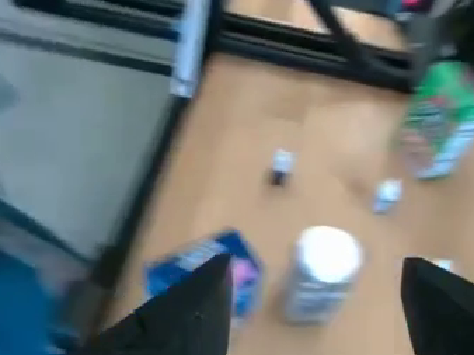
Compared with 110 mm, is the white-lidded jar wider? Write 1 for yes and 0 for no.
0
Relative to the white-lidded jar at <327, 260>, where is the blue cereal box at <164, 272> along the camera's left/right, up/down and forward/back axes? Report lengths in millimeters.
114 to the left, 2 down, 49 back
